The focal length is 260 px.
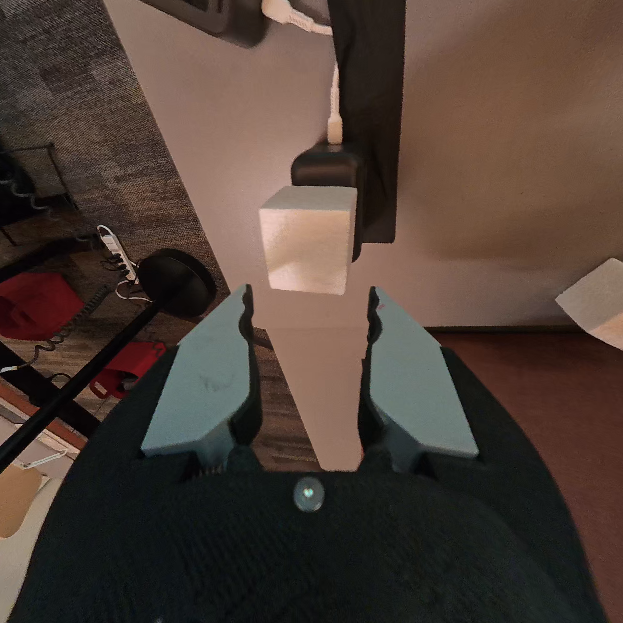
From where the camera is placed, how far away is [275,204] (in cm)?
14.1

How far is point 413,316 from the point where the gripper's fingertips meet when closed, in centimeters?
18.0

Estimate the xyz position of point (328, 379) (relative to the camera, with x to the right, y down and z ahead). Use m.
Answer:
(0.030, 0.118, 0.454)

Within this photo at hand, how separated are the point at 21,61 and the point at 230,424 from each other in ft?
5.070

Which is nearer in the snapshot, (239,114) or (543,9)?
(543,9)

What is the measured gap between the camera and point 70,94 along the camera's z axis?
3.040ft

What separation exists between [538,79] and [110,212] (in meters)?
1.507

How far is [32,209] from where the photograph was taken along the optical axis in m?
1.194

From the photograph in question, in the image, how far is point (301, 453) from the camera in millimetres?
2462

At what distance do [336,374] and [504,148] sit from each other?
35.1 cm

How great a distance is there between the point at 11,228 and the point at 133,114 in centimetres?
105.7

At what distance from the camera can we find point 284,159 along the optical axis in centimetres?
21.8

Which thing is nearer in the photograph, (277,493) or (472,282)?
(277,493)

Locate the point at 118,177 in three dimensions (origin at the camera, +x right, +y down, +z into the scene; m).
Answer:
(-0.798, -0.553, 1.083)

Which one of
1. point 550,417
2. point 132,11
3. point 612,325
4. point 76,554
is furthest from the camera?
point 550,417

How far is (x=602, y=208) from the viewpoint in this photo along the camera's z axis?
0.197m

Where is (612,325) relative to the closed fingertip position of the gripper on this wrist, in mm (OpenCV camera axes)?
(229, 25, 47)

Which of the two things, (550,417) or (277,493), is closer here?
(277,493)

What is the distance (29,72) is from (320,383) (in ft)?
4.751

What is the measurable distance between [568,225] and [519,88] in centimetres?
11.2

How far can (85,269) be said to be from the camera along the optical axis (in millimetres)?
1447

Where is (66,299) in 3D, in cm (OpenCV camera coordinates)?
(-142.2, -7.1, 151.6)

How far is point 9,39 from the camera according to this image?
0.858m

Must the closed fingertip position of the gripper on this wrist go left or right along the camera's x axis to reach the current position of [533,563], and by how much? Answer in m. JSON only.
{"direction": "right", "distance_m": 0.038}

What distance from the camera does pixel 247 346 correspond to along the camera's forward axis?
3.57 inches

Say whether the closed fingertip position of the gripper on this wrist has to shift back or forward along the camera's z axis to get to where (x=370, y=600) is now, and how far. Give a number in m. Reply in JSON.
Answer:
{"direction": "back", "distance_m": 0.114}

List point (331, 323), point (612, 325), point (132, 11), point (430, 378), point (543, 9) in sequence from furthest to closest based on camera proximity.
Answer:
1. point (331, 323)
2. point (612, 325)
3. point (132, 11)
4. point (543, 9)
5. point (430, 378)
